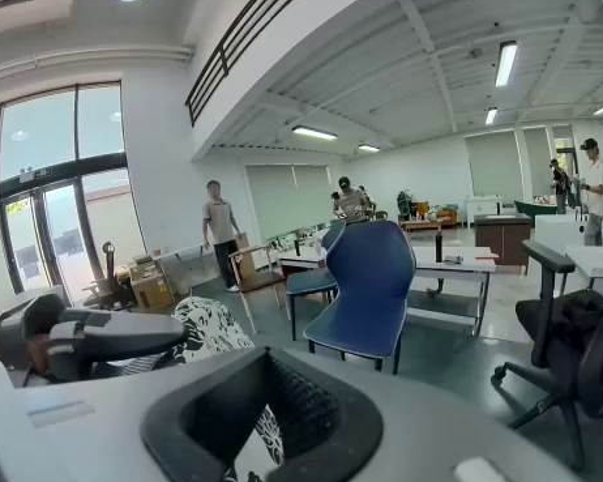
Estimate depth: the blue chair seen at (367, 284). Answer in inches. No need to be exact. approx. 38 in
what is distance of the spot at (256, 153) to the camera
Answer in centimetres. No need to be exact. approx. 435 cm
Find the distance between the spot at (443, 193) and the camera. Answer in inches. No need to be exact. approx. 182 in
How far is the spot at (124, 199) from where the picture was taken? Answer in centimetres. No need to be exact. approx. 261 cm
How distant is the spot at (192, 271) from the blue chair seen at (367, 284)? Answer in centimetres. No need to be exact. approx. 301 cm
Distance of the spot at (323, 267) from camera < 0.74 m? no
